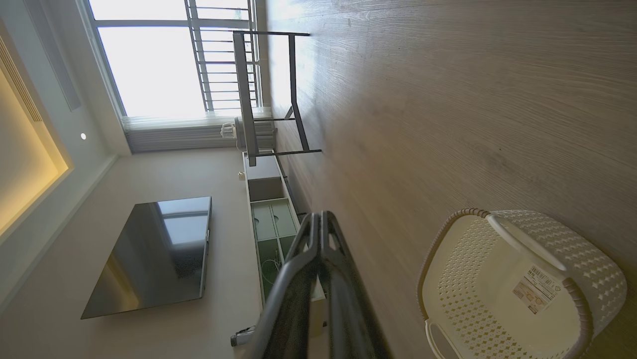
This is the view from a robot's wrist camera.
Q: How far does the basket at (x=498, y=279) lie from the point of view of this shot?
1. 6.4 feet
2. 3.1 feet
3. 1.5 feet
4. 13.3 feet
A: 3.
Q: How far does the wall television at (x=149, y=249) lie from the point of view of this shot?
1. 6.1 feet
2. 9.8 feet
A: 1.
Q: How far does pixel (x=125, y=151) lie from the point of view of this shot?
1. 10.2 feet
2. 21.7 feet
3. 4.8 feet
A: 1.
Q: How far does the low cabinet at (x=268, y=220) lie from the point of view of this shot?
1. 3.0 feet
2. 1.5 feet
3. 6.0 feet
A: 3.
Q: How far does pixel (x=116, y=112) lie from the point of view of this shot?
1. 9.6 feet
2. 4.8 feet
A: 1.
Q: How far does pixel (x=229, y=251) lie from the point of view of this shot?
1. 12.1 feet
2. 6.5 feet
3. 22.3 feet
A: 2.
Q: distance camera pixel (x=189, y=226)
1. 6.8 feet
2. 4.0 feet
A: 1.
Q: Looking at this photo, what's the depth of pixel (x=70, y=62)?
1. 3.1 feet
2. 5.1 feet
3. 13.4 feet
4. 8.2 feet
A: 4.
